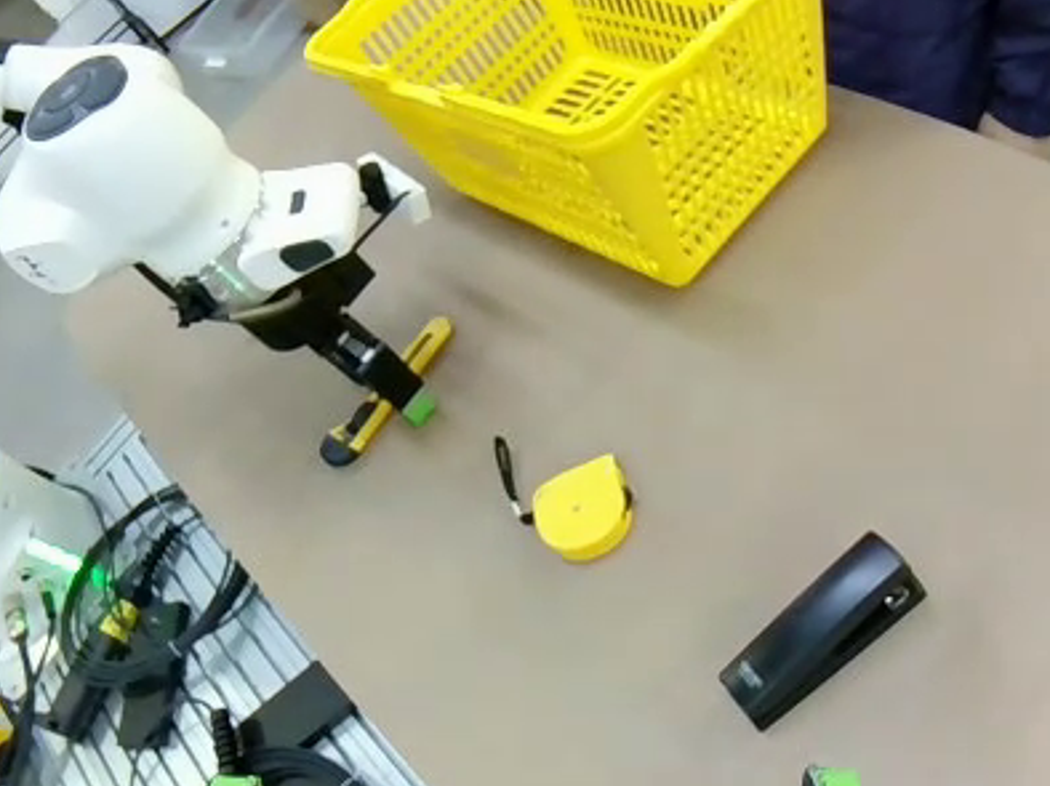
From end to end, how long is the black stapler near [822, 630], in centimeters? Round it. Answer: The longest side of the black stapler near [822, 630] is approximately 11 cm.
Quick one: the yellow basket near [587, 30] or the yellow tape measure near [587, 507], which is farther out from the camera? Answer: Between the yellow tape measure near [587, 507] and the yellow basket near [587, 30], the more distant from the lens is the yellow basket.
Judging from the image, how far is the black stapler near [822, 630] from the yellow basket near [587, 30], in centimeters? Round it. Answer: The distance of the black stapler near [822, 630] from the yellow basket near [587, 30] is about 61 cm.
